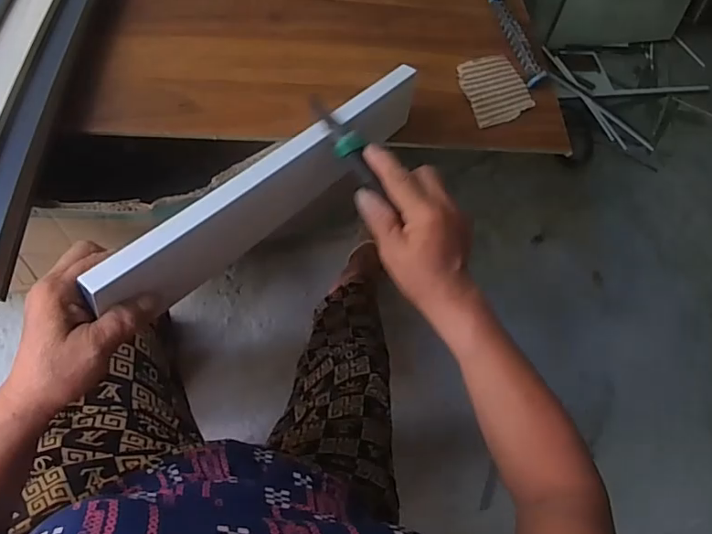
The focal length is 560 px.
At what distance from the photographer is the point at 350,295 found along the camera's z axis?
104.7 centimetres

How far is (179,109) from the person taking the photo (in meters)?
0.563

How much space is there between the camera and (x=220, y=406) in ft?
3.392

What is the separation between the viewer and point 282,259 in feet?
3.815

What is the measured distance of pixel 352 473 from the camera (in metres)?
0.578

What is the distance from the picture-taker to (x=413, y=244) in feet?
1.480

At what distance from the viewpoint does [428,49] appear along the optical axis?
679 mm

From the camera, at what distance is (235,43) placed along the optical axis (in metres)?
0.612

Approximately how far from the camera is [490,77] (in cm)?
68.8

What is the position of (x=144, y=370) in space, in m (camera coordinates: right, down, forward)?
(-0.214, 0.116, 0.560)
